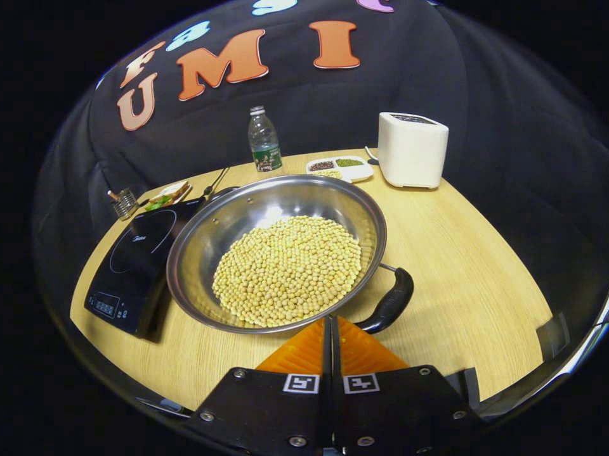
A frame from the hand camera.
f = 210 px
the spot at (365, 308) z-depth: 0.20 meters.
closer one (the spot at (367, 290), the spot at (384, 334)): The spot at (384, 334).
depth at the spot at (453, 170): 0.66 meters.
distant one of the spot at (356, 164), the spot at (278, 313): The spot at (356, 164).
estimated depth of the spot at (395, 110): 0.58 meters.
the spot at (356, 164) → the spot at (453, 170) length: 0.54 meters.
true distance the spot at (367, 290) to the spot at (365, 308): 0.03 meters.
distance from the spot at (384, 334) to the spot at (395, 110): 0.79 meters.
